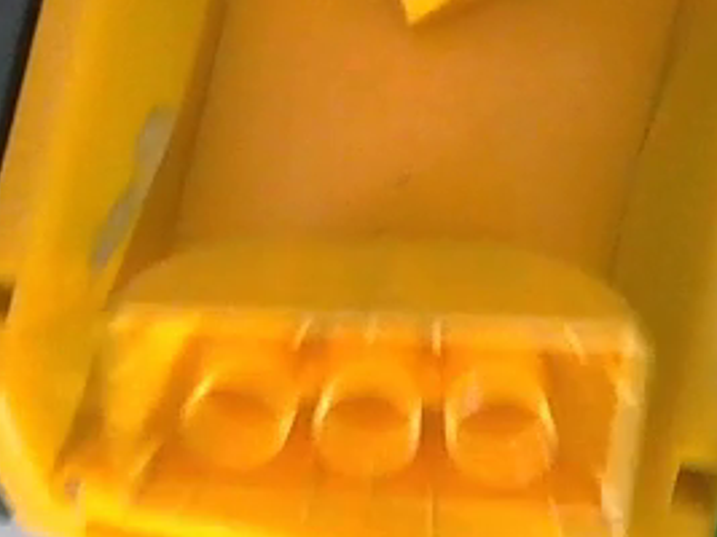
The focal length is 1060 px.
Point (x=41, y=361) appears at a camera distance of 18.3 centimeters.
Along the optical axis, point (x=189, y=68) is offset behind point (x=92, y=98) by 4.7 centimeters.
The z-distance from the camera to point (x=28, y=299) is 17.1 centimeters.
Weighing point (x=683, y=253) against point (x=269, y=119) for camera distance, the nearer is point (x=683, y=253).
